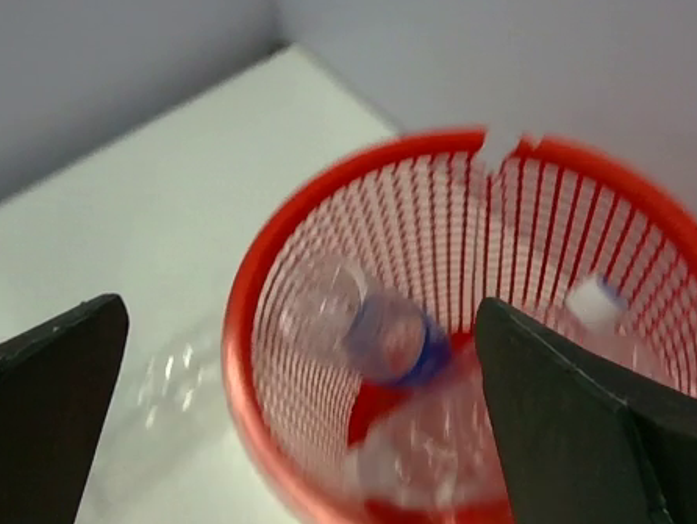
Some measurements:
The gripper's remaining advance to be level with the bottle at pixel <341, 318> is 130 mm.
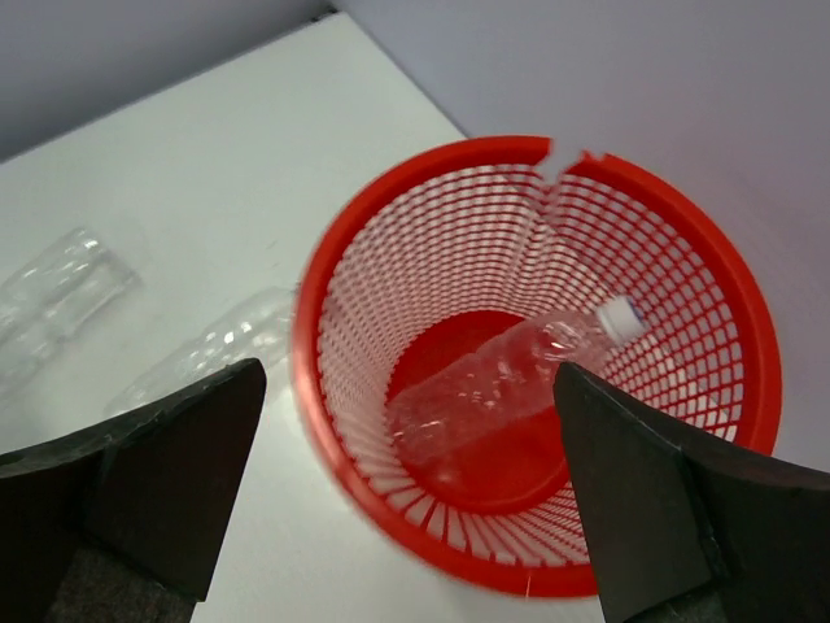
The gripper's remaining advance to be level with the bottle at pixel <499, 383> is 127 mm.
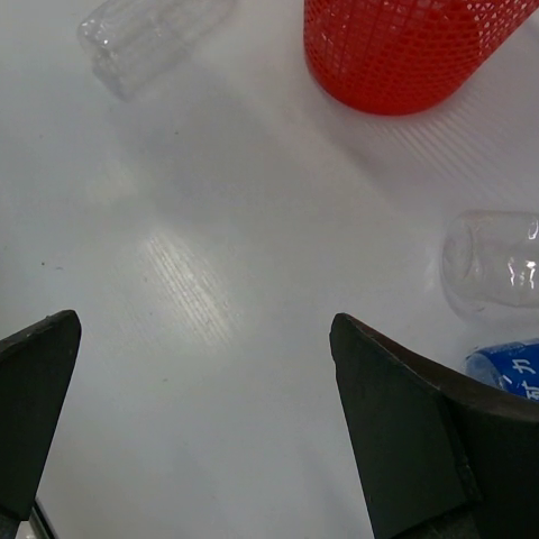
The gripper's remaining advance to be level with the blue label is 66 mm.
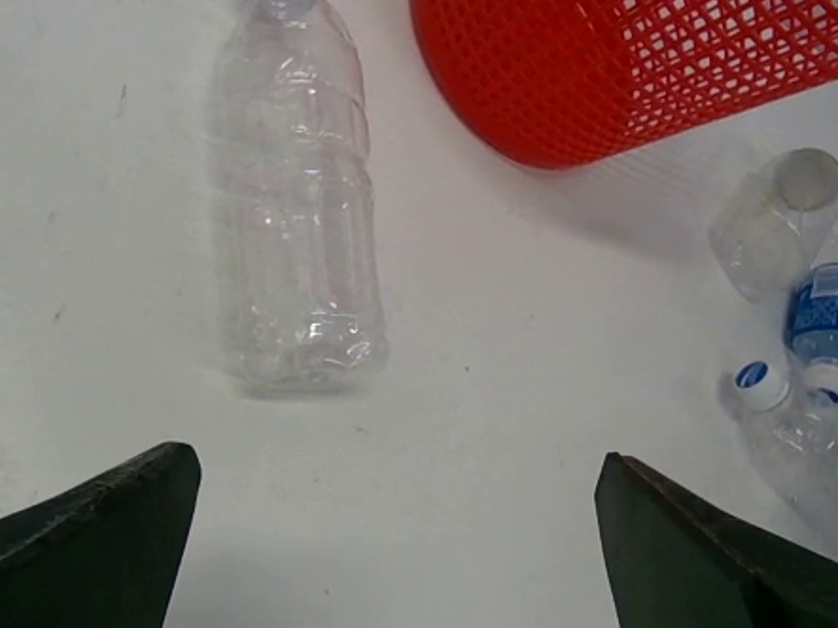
The gripper's remaining advance to be level with the bottle at pixel <292, 129> is 245 mm.
